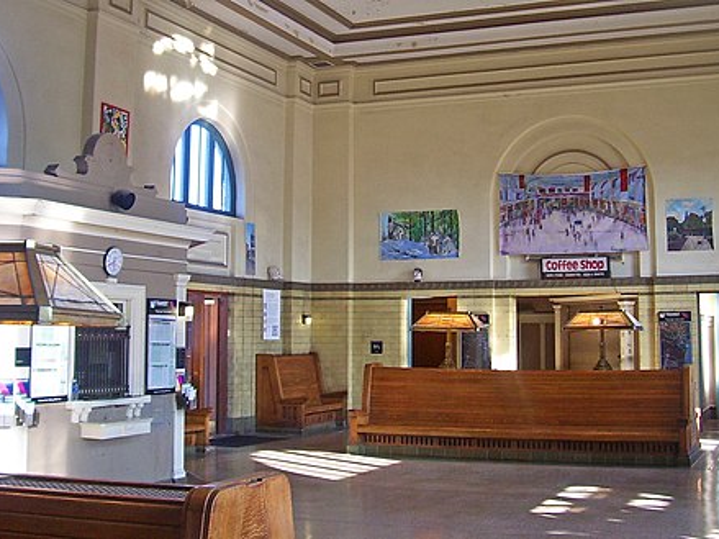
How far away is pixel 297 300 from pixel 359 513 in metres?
8.29

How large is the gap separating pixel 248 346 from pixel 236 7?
17.2ft

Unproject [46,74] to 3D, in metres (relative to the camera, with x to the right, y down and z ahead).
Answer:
(-3.75, -2.34, 11.11)

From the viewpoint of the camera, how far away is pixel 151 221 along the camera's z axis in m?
9.11

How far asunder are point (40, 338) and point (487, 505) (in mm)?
4194

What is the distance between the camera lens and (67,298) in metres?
3.82

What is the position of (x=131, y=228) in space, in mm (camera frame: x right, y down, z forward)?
(-2191, -394, 8907)

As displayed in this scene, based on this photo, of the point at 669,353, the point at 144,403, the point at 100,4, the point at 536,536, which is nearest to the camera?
the point at 536,536

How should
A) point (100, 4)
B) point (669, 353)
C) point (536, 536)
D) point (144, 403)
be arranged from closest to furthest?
point (536, 536) → point (144, 403) → point (100, 4) → point (669, 353)

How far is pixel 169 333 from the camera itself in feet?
31.5

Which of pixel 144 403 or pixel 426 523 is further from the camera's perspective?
pixel 144 403

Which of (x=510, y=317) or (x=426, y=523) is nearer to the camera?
(x=426, y=523)

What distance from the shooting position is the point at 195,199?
14151 mm

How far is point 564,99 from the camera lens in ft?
49.6

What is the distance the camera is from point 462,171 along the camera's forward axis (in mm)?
15650

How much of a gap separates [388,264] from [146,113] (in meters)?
5.14

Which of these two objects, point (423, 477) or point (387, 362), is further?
point (387, 362)

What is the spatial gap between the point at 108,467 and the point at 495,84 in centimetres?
966

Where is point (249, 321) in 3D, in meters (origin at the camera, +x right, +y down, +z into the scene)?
(-1.77, 0.84, 14.85)

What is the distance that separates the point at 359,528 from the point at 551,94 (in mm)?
9900

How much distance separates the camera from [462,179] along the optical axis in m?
15.6

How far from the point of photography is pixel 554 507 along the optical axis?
8.07 metres

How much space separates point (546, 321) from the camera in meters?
18.3
